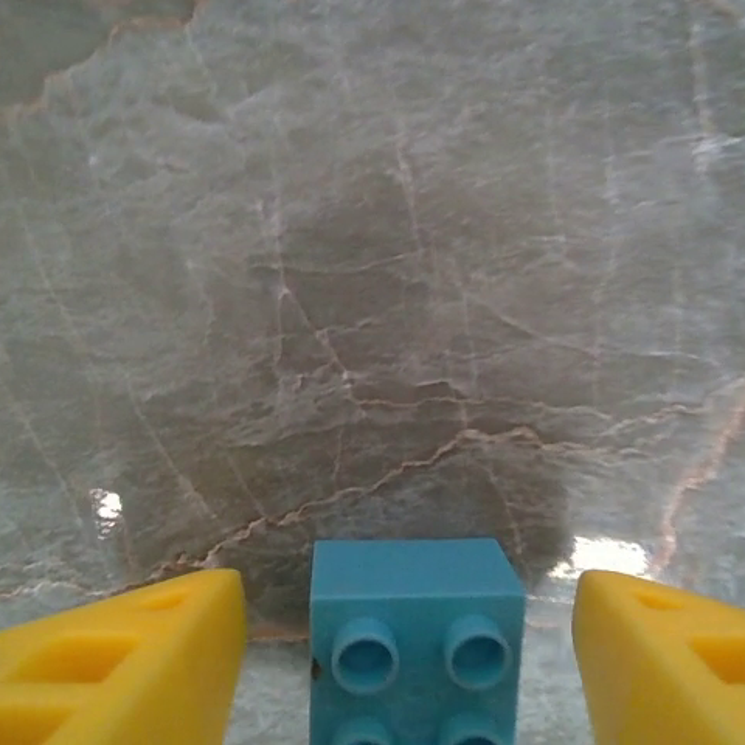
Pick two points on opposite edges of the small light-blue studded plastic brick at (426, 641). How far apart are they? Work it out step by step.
Real size ≈ 3.1 cm
Edges: (311, 641), (522, 641)
Apparent size = 522 - 311 = 211 px
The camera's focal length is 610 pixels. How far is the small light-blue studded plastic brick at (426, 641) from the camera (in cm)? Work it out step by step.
Distance = focal length × real size / apparent size = 610 × 3.1 / 211 = 9.0 cm
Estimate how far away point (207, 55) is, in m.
0.090
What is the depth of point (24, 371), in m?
0.095
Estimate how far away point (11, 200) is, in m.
0.091
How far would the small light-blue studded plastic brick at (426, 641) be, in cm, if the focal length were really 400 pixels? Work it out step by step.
Distance = focal length × real size / apparent size = 400 × 3.1 / 211 = 5.9 cm
